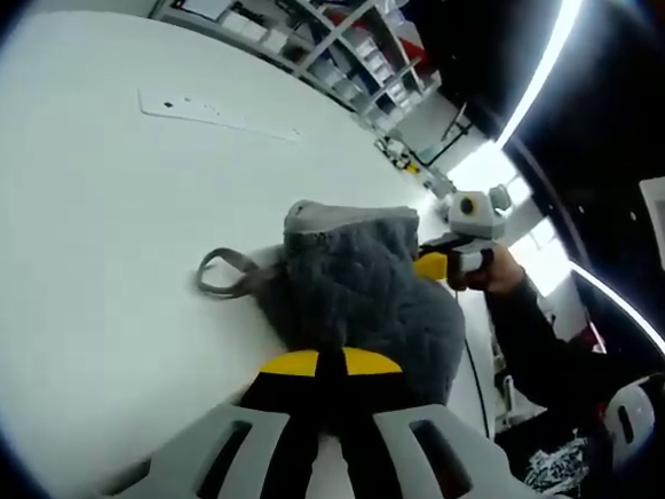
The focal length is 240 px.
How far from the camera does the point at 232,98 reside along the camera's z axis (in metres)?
0.283

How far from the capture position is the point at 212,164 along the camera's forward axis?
175 millimetres

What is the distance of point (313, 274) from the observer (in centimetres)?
11.6

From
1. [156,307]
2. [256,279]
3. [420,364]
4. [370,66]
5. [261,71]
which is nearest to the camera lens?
[156,307]

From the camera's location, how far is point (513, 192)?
4610mm

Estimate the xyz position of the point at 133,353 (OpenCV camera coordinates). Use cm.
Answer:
(-8.3, 4.5, 6.9)

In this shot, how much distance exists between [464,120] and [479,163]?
1.108m

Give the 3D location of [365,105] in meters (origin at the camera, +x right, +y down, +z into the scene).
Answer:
(0.509, -2.155, 3.177)

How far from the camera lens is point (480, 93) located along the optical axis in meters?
3.395

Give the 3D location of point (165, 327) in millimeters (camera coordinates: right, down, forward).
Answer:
(-76, 37, 88)

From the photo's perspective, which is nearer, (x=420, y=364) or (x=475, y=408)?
(x=420, y=364)

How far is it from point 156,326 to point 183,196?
0.295 feet

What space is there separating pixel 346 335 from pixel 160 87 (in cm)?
30.7

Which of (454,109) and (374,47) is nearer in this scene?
(374,47)

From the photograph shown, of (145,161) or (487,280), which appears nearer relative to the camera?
(145,161)

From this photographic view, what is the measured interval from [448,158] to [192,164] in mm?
6083

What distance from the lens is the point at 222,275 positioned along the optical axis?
12.9cm

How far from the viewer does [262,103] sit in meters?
0.351

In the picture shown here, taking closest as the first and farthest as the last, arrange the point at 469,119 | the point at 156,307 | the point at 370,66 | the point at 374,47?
the point at 156,307 < the point at 374,47 < the point at 370,66 < the point at 469,119

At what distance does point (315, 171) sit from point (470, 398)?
1.271 feet

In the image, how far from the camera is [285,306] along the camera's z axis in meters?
0.150

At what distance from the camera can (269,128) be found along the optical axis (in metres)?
0.300

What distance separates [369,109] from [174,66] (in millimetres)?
3695
